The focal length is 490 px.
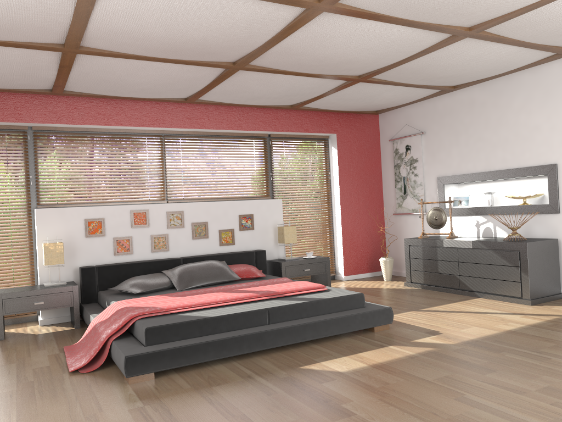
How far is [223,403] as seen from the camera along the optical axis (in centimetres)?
268

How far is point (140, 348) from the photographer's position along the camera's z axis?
10.5 ft

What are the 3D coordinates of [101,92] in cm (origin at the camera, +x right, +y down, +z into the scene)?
(-184, -122, 499)

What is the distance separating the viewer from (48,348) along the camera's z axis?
4.06 m

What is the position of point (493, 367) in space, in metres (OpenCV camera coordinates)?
(1.31, 0.97, 3.01)

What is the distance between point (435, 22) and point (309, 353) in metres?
2.60

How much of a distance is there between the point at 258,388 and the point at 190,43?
2468mm

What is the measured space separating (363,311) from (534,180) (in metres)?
2.90

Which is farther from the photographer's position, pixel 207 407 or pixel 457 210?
pixel 457 210

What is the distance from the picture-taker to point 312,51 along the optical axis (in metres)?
4.01

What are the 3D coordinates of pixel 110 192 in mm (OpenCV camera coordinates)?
(-1978, -219, 5632)

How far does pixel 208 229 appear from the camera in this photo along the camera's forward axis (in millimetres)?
5900

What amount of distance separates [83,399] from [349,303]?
2.13m

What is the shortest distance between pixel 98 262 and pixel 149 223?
696 mm

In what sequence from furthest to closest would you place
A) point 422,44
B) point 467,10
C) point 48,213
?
1. point 48,213
2. point 422,44
3. point 467,10

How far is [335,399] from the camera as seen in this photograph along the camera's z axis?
2.65 meters

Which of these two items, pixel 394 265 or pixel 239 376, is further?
pixel 394 265

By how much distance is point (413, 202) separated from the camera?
678 centimetres

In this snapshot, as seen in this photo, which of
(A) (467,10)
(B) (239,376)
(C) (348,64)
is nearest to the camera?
(B) (239,376)

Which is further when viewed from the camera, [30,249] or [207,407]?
[30,249]

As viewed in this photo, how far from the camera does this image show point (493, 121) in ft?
18.4

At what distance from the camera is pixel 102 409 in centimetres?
269

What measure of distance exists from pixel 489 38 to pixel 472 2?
950mm
